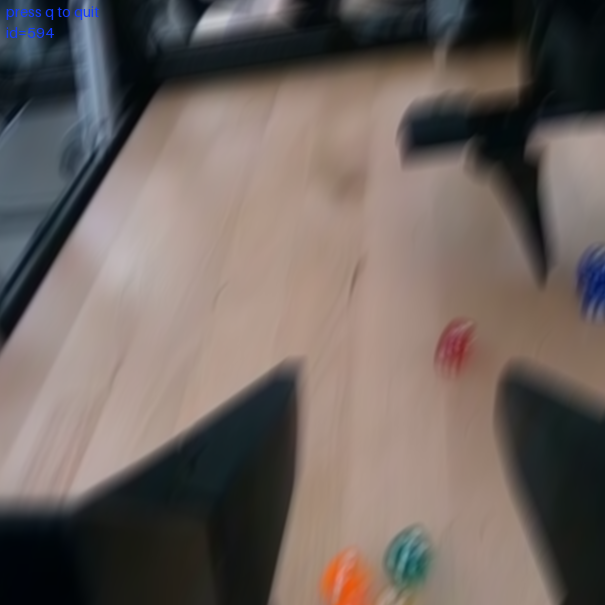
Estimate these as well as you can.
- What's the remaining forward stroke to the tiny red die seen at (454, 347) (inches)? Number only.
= 6.0
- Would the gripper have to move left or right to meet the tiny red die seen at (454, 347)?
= right
